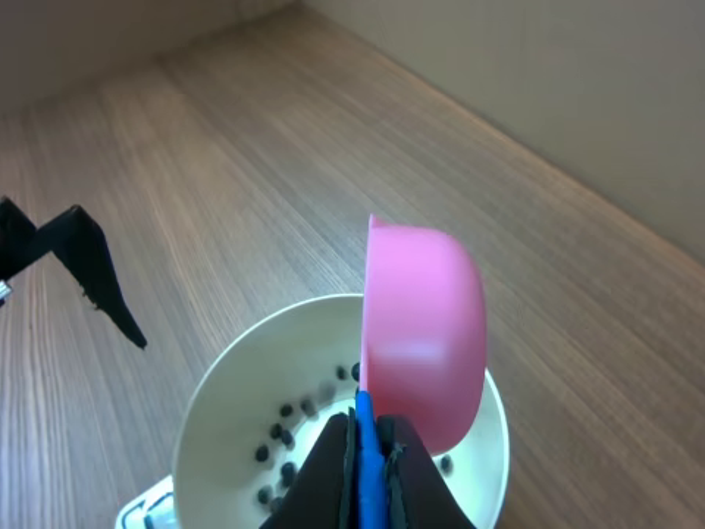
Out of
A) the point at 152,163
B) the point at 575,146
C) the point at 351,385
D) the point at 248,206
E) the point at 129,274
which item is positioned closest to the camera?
the point at 351,385

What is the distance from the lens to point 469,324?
13.1cm

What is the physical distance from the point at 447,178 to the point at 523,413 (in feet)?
0.835

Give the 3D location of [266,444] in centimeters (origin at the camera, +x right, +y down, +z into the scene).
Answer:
(-5.3, 11.3, 30.0)

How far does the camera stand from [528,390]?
0.336 metres

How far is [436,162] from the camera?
0.511 m

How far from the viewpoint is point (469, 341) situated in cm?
12.9

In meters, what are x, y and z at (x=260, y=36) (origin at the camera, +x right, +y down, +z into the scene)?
(-0.150, -0.375, 0.783)

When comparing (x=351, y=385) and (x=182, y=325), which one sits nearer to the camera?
(x=351, y=385)

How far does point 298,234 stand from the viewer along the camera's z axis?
0.476m

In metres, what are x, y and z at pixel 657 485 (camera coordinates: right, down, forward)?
(0.188, 0.137, 0.284)

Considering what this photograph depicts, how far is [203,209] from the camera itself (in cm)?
52.3

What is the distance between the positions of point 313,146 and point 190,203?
15.5 centimetres

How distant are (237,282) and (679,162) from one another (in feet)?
1.265

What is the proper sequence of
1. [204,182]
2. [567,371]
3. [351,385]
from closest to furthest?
1. [351,385]
2. [567,371]
3. [204,182]

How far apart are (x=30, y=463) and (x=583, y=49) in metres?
0.550

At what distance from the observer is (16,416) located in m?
0.398

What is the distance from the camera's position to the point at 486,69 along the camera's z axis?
0.503 meters

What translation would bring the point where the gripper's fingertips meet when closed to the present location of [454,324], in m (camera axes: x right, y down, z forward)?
(0.024, -0.018, 0.034)

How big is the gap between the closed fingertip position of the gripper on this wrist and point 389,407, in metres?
0.031

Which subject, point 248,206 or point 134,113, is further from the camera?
point 134,113

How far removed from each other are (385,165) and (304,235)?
0.412 ft

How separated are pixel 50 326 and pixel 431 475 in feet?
1.594

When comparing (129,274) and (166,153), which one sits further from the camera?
(166,153)

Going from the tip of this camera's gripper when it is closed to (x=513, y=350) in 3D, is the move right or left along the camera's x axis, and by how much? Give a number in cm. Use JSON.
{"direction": "right", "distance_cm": 11.9}

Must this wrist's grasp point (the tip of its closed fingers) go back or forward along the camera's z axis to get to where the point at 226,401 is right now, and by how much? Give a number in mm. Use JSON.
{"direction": "forward", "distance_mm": 187}

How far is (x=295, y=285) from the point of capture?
1.425 feet
